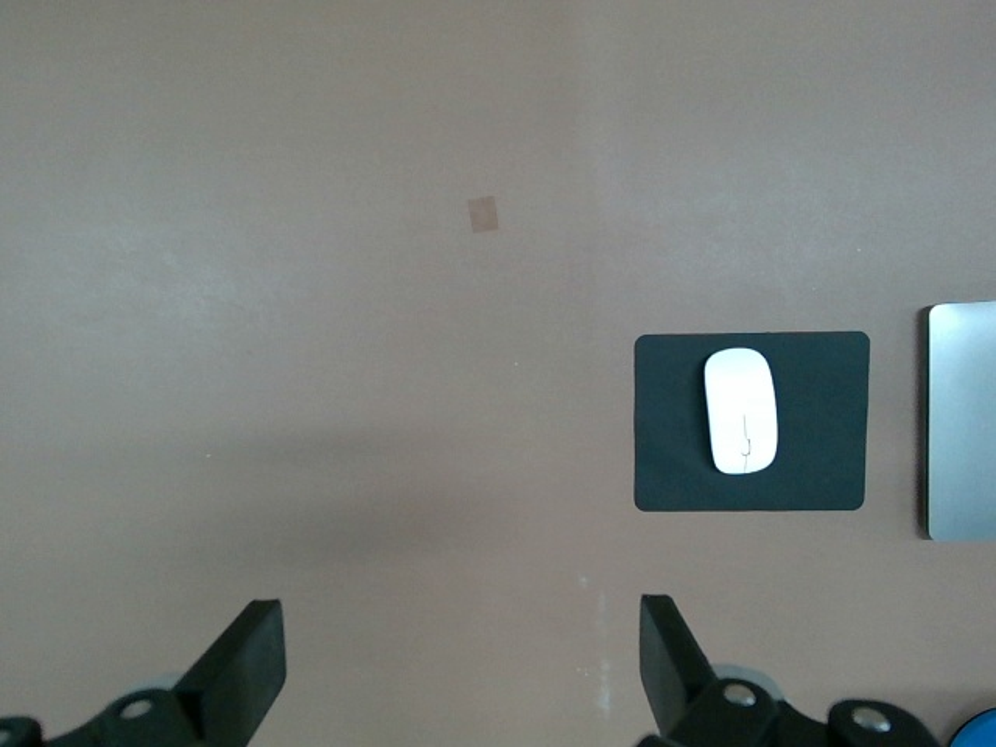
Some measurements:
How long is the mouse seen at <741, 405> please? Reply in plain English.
My estimate is 11.3 centimetres.
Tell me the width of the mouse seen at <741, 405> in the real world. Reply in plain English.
I'd put it at 5.8 centimetres.
